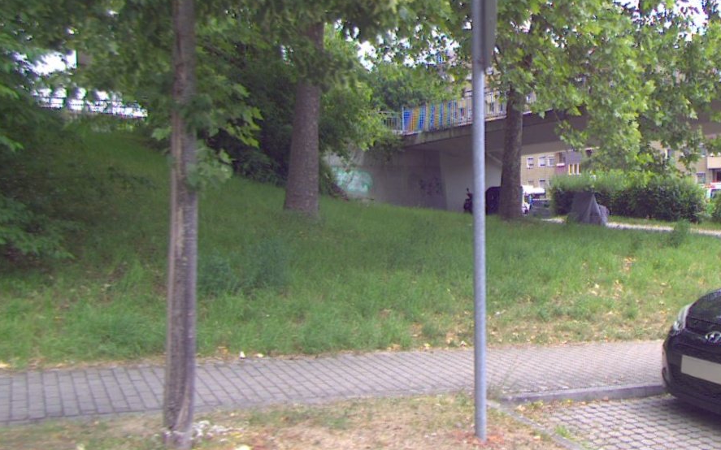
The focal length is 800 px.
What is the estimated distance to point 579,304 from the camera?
994 centimetres

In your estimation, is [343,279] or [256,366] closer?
[256,366]

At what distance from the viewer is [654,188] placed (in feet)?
101

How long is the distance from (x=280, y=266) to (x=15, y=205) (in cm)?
299

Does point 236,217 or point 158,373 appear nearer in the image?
point 158,373

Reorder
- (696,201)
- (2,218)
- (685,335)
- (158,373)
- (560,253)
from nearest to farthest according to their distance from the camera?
(685,335), (158,373), (2,218), (560,253), (696,201)

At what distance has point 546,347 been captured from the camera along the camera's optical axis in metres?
8.03

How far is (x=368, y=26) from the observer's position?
443 cm

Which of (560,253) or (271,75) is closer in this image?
(560,253)

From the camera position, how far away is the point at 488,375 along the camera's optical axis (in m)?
6.48

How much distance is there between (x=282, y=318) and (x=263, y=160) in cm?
1537

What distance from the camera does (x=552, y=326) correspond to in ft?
29.9

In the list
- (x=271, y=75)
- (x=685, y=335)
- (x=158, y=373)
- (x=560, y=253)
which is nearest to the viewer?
(x=685, y=335)

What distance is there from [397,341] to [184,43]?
14.0 ft

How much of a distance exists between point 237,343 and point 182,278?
3.16 metres

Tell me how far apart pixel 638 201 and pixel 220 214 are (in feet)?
73.6

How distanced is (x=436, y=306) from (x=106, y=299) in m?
3.55

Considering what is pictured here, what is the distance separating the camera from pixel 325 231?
13.4m

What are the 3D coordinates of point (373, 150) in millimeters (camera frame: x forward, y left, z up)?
(33431, -608, 2943)

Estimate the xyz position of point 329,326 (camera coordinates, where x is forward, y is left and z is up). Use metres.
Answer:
(8.16, 0.29, -0.99)

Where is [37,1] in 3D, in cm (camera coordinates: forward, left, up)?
(441, 163, 110)

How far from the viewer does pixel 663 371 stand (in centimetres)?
604

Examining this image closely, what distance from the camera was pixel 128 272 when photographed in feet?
33.0
